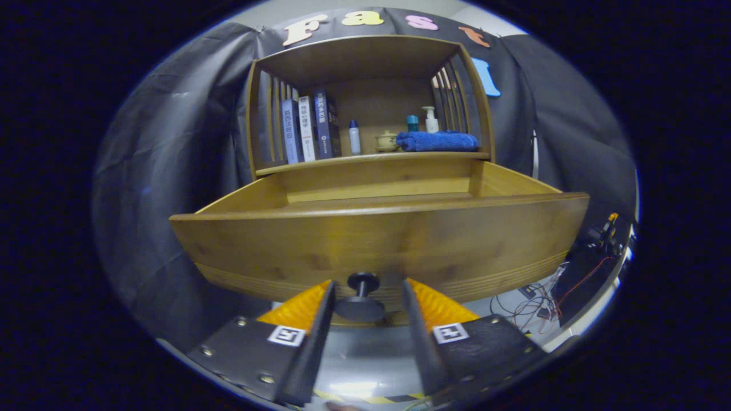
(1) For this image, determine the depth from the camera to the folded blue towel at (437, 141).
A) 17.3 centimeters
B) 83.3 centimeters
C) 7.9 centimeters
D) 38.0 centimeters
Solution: D
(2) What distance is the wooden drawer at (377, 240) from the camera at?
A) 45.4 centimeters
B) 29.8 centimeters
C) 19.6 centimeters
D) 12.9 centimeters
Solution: D
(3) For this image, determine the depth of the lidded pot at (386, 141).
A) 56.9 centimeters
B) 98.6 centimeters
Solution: A
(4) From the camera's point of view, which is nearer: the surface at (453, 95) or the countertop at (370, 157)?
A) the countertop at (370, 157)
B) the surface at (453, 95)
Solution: A
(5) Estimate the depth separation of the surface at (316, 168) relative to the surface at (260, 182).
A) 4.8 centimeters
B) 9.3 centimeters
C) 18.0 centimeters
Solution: B
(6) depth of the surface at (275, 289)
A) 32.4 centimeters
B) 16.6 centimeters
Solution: B
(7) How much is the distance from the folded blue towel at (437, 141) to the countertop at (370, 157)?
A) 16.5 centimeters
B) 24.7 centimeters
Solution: A
